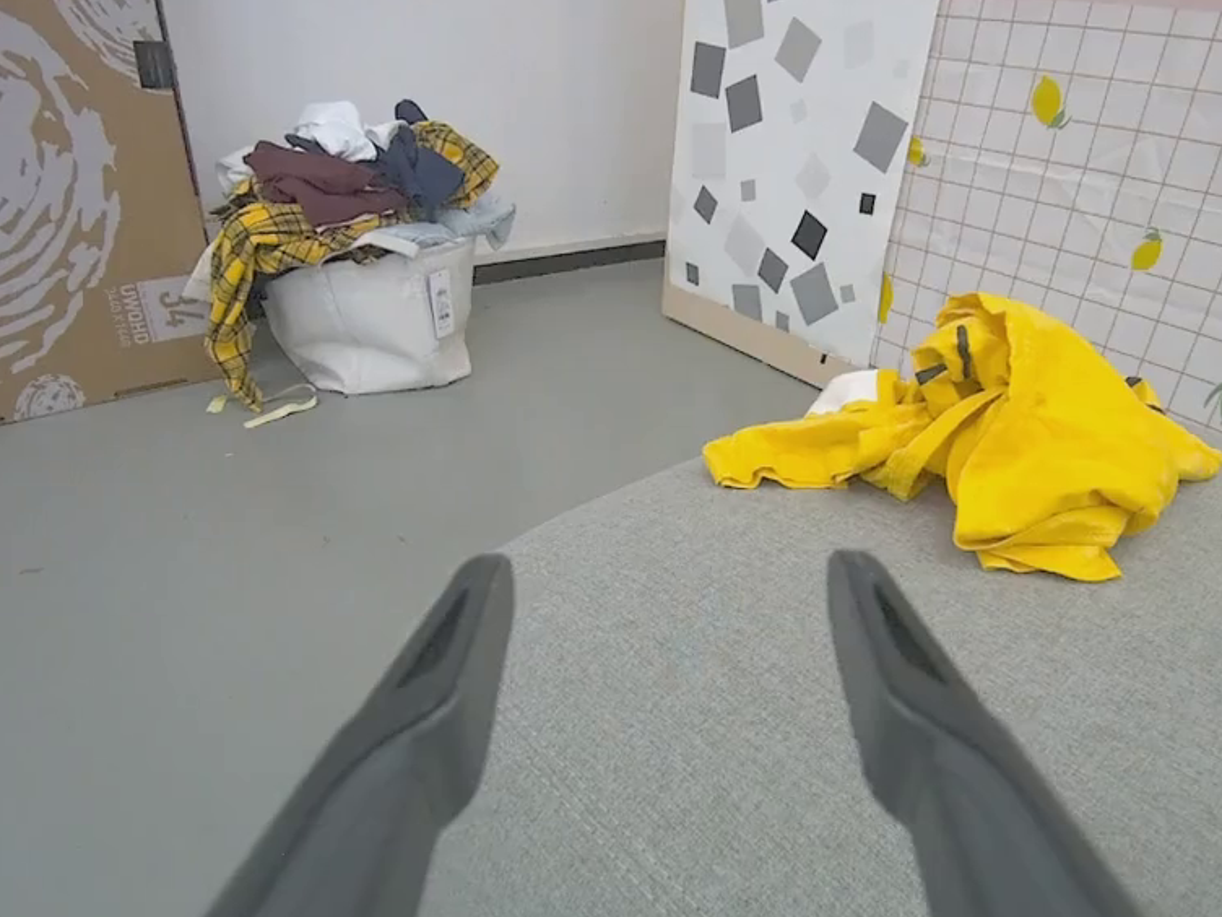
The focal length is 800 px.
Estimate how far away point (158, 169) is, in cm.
115.9
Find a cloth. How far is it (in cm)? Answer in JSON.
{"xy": [1019, 423], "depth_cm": 36.6}
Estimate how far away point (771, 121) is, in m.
1.315
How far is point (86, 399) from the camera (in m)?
1.267
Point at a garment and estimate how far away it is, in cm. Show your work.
Pixel: (333, 187)
Edge pixels: (248, 166), (392, 212)
Apparent size = √((392 - 248)² + (212 - 166)²) = 151 px
Physical size ≈ 22.5 cm
Depth = focal length × physical size / apparent size = 800 × 22.5 / 151 = 119.2 cm
